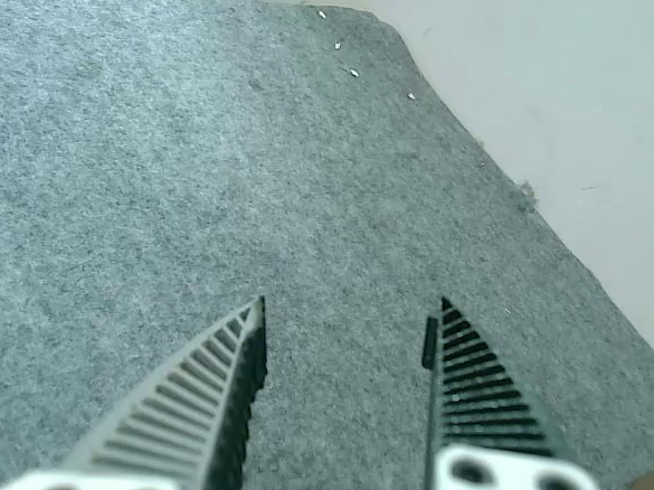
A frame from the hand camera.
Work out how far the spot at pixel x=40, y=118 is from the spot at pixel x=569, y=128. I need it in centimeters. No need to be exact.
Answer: 42 centimeters.
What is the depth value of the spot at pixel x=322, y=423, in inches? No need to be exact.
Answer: 10 inches.
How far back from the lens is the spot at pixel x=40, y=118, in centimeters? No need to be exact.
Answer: 29 centimeters.
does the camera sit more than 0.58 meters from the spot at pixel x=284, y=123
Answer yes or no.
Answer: No.
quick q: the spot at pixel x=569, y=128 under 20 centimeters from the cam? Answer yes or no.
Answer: No.
